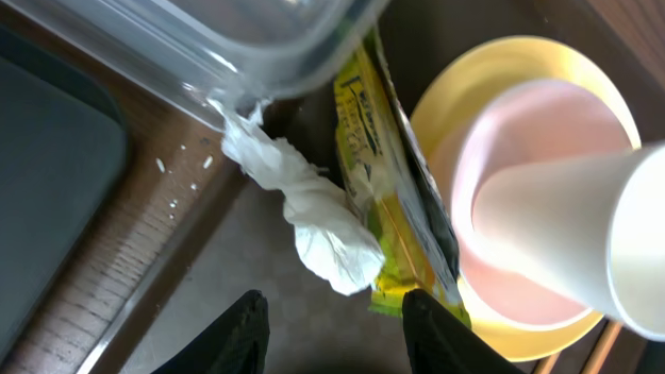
How long would a straight line from the crumpled white tissue @ <321, 237> to the yellow-green snack wrapper @ <378, 207> be? No need to be exact. 3 cm
How long would a straight line from point <1, 262> to point <52, 333> be? No need to be exact. 4 cm
How long would a straight line from point <201, 160> to point <557, 75> be? No need to be exact. 21 cm
